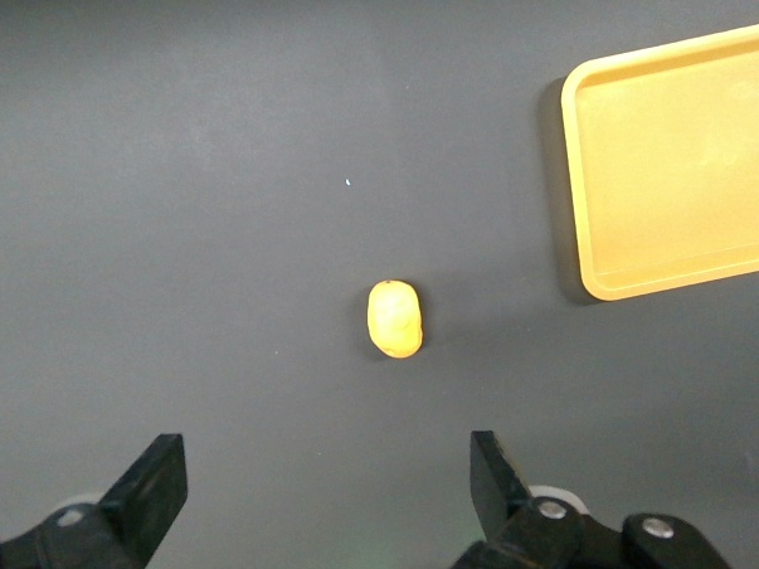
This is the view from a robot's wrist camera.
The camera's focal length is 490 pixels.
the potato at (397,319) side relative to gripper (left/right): right
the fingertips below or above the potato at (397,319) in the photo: below
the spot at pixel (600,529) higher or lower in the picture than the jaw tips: lower
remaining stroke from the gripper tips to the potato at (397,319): 36.0 cm
